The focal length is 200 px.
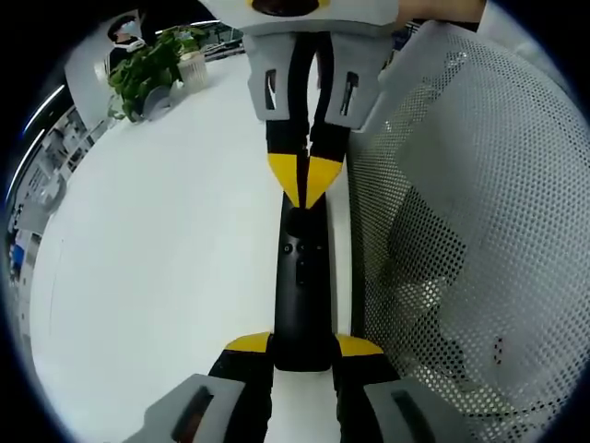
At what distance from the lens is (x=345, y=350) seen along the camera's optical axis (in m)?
0.080

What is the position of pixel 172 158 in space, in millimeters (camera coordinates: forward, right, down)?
(222, -194, -115)

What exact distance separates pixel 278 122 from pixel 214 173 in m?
0.129

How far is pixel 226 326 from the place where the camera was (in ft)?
0.411

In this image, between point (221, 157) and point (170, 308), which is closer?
point (170, 308)

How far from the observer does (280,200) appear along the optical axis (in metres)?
0.177

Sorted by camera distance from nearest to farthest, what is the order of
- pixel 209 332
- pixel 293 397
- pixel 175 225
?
pixel 293 397
pixel 209 332
pixel 175 225

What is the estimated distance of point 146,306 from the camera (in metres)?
0.127

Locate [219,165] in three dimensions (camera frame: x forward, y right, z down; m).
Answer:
(0.204, -0.100, -0.083)

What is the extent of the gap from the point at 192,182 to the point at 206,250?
0.318ft

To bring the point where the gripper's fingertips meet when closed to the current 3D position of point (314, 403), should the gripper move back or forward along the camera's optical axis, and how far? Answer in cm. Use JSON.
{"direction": "back", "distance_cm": 2.6}

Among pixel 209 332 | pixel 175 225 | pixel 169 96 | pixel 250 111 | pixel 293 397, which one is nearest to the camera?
pixel 293 397

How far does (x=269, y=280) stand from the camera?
0.467 feet

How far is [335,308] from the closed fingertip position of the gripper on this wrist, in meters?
0.025

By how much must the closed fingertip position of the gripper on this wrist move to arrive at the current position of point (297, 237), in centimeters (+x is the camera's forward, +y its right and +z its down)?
(1.8, -0.3, -4.9)

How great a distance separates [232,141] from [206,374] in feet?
0.860

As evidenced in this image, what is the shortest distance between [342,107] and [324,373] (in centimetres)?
16.8

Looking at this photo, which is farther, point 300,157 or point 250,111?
point 250,111

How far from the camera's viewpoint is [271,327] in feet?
0.414

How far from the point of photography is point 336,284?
0.139 metres

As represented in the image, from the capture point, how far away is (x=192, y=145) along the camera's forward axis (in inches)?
9.16

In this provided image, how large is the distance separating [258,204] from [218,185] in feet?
0.190

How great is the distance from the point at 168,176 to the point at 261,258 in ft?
0.603

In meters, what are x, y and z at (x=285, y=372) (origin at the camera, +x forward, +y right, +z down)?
(0.110, -0.013, 0.094)

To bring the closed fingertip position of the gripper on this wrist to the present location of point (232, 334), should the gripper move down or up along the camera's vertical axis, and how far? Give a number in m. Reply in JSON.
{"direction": "down", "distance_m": 0.021}

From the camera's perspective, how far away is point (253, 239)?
158mm

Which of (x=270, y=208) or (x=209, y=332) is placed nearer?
(x=209, y=332)
